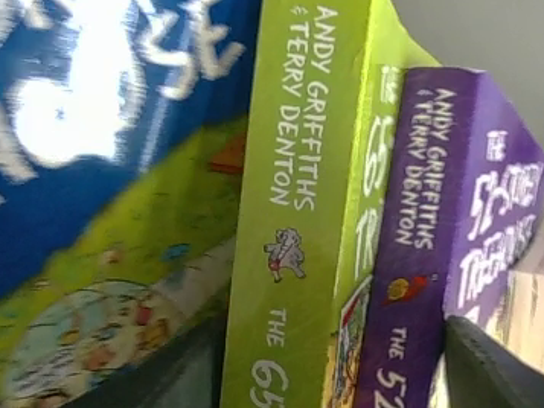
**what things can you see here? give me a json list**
["green book", "purple book", "blue and green illustrated cover", "dark gripper fingers"]

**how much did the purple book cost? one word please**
unknown

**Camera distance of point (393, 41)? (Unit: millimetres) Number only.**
124

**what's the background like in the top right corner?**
it's a plain, pale grey surface.

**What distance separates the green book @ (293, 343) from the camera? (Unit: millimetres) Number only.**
116

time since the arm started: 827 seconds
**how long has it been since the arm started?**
it's been 827 seconds since the arm started.

